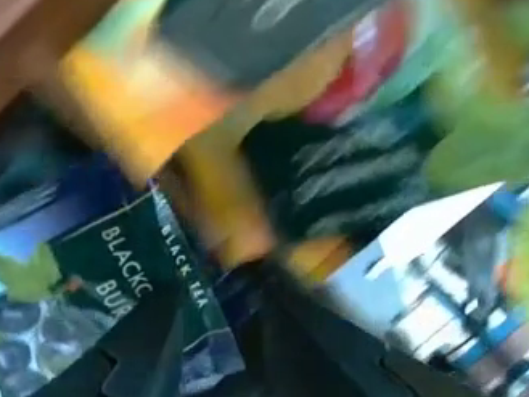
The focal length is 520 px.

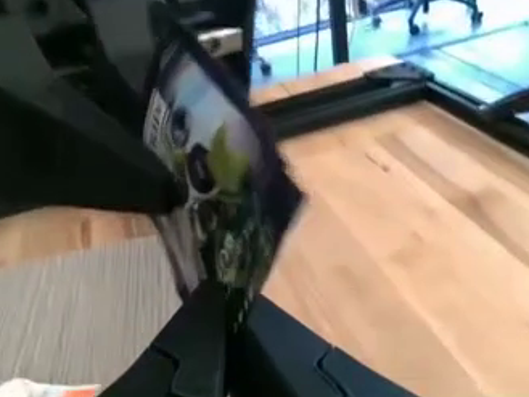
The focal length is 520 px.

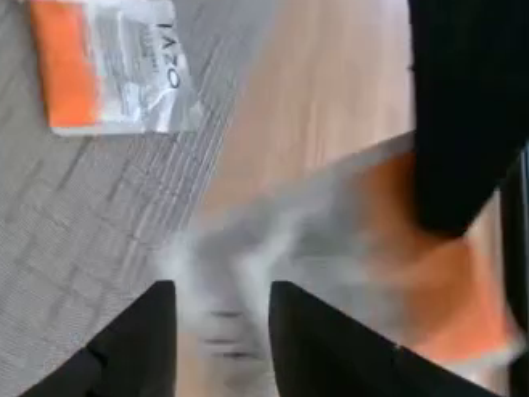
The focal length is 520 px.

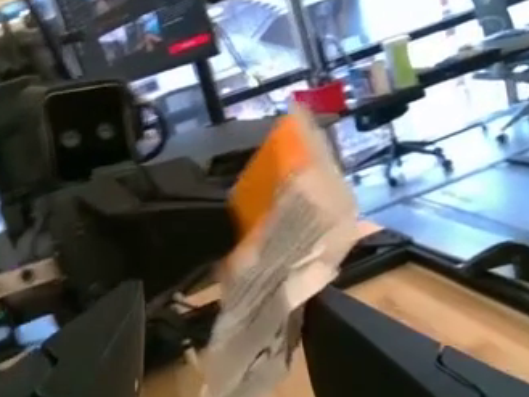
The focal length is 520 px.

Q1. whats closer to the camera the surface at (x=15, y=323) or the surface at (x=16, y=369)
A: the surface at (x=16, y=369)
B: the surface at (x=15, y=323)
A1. A

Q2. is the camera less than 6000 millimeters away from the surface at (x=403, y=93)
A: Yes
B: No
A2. A

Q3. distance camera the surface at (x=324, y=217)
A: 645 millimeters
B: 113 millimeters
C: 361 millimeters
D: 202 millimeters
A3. B

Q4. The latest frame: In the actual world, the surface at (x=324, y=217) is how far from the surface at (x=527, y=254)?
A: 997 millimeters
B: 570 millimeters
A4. B

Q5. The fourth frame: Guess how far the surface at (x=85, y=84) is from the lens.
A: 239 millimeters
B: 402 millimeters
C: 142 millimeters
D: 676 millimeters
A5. A

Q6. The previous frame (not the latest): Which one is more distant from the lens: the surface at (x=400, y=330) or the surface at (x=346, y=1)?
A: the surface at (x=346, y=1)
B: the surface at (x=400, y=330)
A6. A

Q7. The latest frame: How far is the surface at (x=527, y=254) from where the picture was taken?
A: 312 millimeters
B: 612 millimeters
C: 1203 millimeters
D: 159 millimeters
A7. B

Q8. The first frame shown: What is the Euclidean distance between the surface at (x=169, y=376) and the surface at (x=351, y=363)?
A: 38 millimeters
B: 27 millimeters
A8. B

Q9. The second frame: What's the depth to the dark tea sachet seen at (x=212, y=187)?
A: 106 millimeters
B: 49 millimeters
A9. A

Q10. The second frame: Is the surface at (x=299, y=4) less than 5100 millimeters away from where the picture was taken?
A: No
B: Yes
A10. B

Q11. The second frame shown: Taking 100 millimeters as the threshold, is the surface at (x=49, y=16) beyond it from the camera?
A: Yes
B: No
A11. A

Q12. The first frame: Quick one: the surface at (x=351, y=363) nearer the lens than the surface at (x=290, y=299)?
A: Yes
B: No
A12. A

